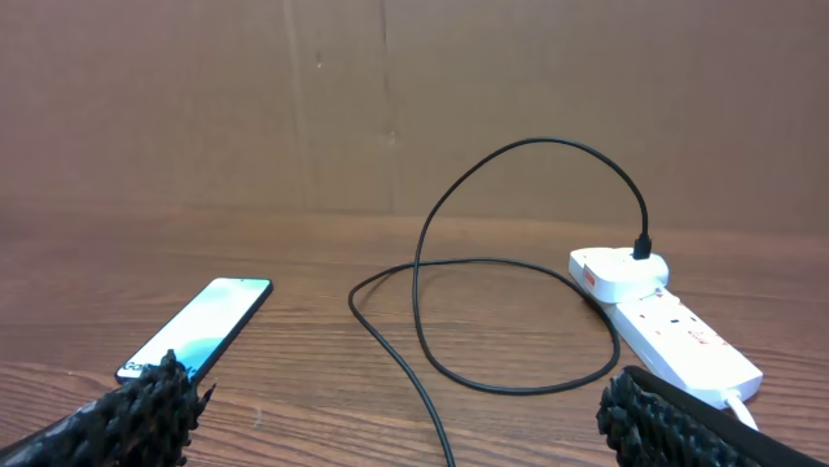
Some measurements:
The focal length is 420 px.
how much further does the gripper need to advance to be level with the phone at (200, 331)
Give it in centimeters.
=> around 25.0 centimetres
How far do I shift left or right to line up with the phone at (200, 331)? Give it in centimeters.
=> 20.3 centimetres left
